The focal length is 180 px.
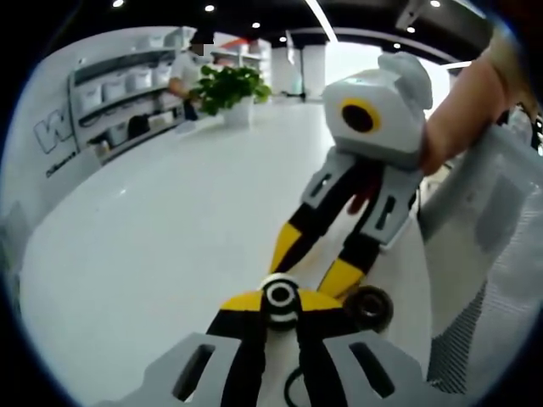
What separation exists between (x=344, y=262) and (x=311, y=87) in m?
5.238

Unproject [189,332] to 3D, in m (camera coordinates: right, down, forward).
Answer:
(-0.072, 0.103, 0.111)

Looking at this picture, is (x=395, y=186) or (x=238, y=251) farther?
(x=238, y=251)

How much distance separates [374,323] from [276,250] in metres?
0.098

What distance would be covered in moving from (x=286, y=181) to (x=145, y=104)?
2.695 m

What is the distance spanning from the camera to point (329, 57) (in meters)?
3.401

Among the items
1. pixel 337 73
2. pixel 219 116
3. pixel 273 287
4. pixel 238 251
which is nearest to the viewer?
pixel 273 287

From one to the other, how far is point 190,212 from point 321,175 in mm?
189

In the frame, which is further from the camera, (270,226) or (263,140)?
(263,140)

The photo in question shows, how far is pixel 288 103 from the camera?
1577 mm

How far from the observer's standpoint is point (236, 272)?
0.161 metres

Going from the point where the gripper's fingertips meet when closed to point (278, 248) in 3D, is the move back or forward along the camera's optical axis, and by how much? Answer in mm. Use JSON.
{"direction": "forward", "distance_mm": 31}

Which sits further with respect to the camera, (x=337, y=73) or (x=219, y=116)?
(x=337, y=73)

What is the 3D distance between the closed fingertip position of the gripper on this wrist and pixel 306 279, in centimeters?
4.4

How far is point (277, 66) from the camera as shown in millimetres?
3733

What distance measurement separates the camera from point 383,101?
0.079 metres

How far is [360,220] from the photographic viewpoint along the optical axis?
119 mm

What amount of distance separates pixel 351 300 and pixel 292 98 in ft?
6.709

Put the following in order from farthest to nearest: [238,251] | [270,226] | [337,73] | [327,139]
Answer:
[337,73], [327,139], [270,226], [238,251]

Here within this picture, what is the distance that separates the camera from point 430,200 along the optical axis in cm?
19.5

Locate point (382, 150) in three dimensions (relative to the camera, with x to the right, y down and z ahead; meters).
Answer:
(0.074, -0.041, 0.107)

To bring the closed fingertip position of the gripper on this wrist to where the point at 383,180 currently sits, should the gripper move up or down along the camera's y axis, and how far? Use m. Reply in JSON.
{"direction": "up", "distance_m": 0.080}

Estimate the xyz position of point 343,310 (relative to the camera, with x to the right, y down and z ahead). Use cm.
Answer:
(3.4, 5.3, 7.8)

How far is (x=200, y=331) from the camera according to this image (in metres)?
0.113

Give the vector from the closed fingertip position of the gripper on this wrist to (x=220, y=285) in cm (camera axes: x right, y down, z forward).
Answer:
(-5.6, 1.2, 3.5)

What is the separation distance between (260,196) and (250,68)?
65.6cm

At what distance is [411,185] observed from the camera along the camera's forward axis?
0.332 ft
